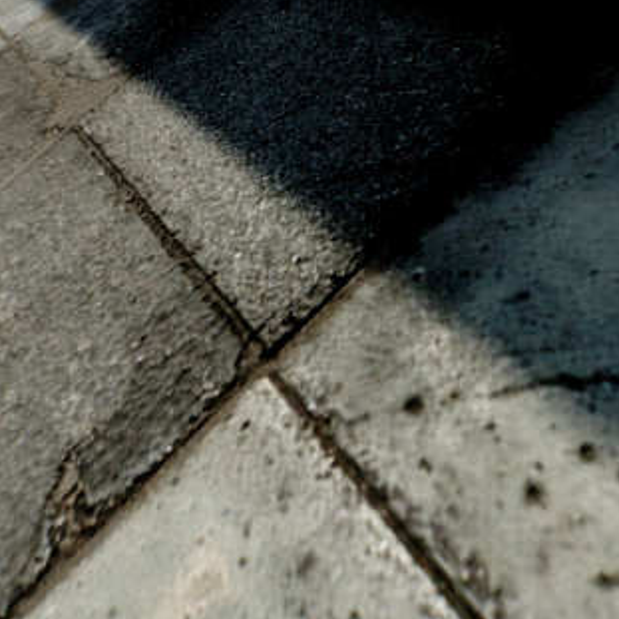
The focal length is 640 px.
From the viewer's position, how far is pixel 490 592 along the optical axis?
1.07 metres

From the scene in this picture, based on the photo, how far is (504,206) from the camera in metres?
1.45

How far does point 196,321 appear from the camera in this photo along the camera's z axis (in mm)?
1781

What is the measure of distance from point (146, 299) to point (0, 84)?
272cm

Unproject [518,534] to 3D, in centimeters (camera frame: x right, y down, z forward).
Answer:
(35, 36, 109)

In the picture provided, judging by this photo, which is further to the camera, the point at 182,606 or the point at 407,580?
the point at 182,606

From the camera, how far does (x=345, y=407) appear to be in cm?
139

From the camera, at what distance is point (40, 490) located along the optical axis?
1.74 meters

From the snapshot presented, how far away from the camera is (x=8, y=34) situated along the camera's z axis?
4.44 metres

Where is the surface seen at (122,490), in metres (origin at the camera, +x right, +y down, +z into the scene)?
(-0.43, 0.41, 1.59)

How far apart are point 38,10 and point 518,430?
464 centimetres

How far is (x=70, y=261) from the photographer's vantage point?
228 cm

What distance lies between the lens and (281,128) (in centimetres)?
209

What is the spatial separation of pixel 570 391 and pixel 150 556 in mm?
933

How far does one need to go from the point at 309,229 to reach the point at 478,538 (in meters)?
0.91

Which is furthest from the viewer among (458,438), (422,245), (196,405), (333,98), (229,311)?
(333,98)

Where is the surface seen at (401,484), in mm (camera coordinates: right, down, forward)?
(175, 319, 1242)

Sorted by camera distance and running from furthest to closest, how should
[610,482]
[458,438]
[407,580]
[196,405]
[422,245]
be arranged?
[196,405] > [422,245] > [458,438] > [407,580] > [610,482]

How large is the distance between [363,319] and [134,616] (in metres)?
0.76

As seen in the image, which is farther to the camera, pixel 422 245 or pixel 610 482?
pixel 422 245

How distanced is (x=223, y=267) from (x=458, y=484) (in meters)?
0.94

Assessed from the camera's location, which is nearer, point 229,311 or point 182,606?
point 182,606

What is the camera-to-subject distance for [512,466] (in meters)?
1.15
